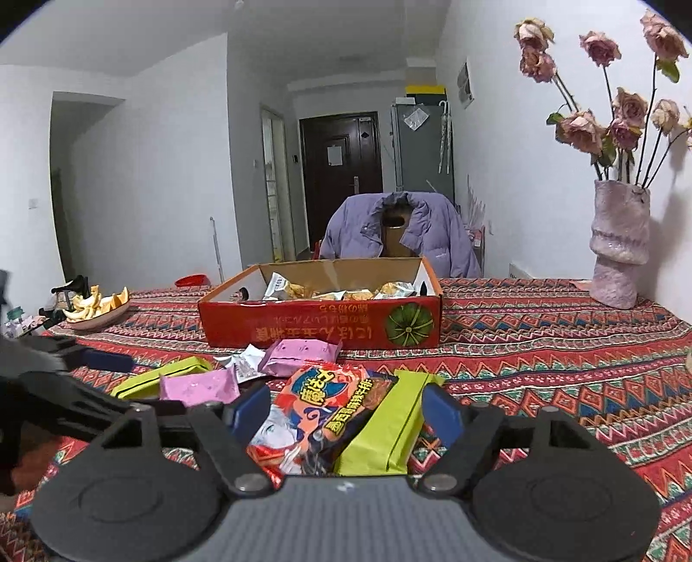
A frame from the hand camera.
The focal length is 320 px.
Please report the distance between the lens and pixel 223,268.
about 2.88 m
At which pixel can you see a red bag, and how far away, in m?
320,407, 0.27 m
